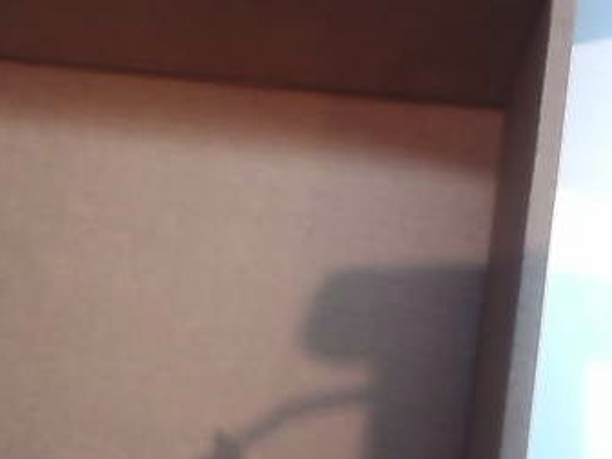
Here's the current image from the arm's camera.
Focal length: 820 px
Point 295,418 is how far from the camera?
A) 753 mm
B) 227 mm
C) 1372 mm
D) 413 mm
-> B
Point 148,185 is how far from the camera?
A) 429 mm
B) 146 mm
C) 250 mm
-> C
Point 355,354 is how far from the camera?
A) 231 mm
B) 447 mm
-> A
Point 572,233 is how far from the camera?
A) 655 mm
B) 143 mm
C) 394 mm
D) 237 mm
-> D
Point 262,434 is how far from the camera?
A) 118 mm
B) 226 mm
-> B
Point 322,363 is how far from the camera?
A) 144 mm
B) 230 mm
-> B
